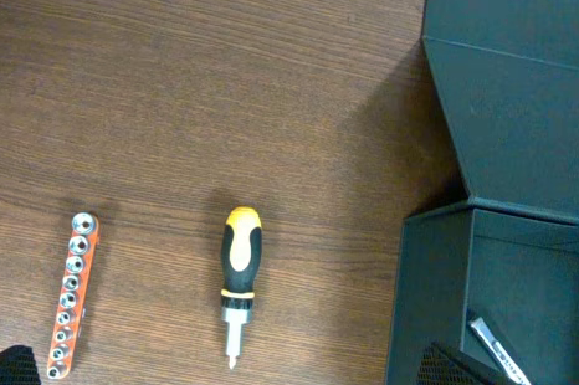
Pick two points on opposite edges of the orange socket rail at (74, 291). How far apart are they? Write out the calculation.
True span: about 11.7 cm
Opposite edges: (59, 378), (88, 214)
Span in pixels = sqrt((88 - 59)^2 + (378 - 214)^2) = 167 px
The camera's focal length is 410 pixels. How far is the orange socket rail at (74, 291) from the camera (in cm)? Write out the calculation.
Distance = focal length * true span / span in pixels = 410 * 11.7 / 167 = 28.7 cm
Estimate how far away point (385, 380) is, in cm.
31.7
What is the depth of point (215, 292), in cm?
31.5
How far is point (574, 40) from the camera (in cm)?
37.3
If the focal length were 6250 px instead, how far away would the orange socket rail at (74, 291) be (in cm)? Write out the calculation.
Distance = focal length * true span / span in pixels = 6250 * 11.7 / 167 = 437.9 cm
